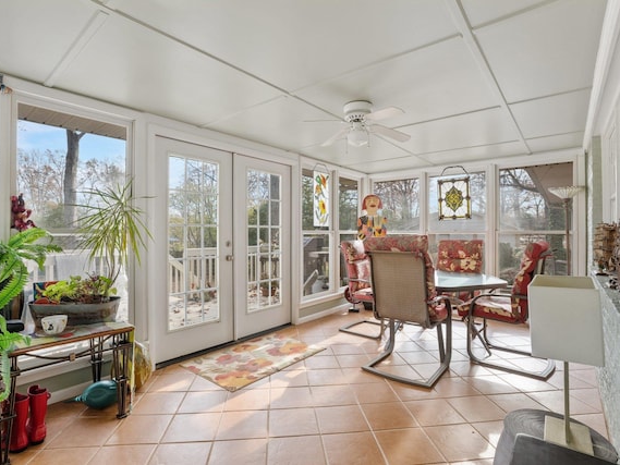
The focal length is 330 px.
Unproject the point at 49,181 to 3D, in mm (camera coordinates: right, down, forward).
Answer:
(-1935, -380, 2432)

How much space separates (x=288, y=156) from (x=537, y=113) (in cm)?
262

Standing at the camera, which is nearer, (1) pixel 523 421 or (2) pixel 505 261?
(1) pixel 523 421

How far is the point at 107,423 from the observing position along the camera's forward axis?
2.14 m

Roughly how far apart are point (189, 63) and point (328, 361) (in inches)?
106

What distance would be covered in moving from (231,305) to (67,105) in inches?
91.5

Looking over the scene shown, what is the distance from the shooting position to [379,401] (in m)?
2.43

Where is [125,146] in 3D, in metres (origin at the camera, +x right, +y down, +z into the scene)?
(-1.59, -0.74, 2.83)

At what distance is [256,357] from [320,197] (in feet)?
8.17

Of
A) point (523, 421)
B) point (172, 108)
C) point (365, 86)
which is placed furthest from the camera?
point (172, 108)

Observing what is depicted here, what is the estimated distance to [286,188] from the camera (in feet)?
14.0

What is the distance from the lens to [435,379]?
2706 mm

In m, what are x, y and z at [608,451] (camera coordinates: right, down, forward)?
(1.13, 0.83, 1.26)

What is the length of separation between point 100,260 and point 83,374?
872mm

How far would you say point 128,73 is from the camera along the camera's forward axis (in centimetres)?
212

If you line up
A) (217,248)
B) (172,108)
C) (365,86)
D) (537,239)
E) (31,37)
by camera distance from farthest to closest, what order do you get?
(537,239) → (217,248) → (172,108) → (365,86) → (31,37)

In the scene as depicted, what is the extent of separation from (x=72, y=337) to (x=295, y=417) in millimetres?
1484

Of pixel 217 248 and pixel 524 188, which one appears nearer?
pixel 217 248

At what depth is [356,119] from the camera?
2553 millimetres

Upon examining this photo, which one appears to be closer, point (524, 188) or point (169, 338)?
point (169, 338)

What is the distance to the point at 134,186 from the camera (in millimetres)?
2804

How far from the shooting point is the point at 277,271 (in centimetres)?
418

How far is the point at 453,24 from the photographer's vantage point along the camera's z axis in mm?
1623
